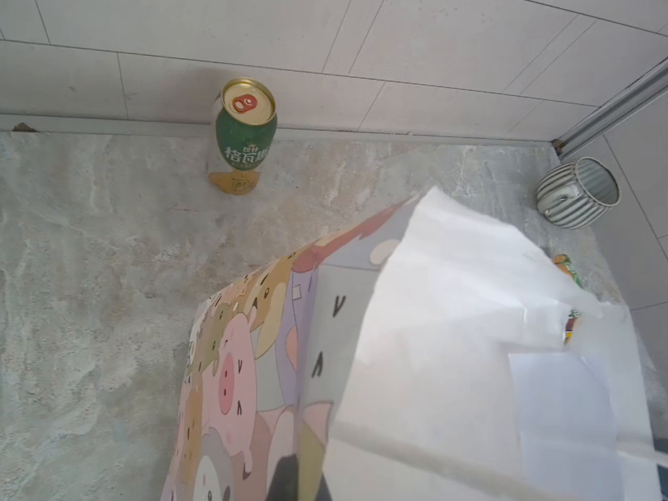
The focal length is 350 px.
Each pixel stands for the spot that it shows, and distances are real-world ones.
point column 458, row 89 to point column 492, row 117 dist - 12.3 cm
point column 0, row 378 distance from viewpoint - 26.9 cm
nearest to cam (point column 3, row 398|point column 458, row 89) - Point column 3, row 398
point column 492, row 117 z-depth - 64.8 cm
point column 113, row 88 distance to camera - 38.7 cm
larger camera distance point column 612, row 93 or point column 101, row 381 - Point column 612, row 93
